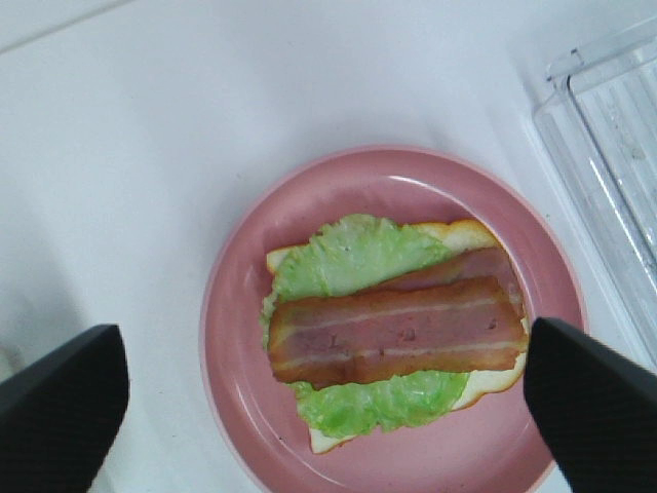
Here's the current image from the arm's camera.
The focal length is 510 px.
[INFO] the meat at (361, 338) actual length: 0.134 m
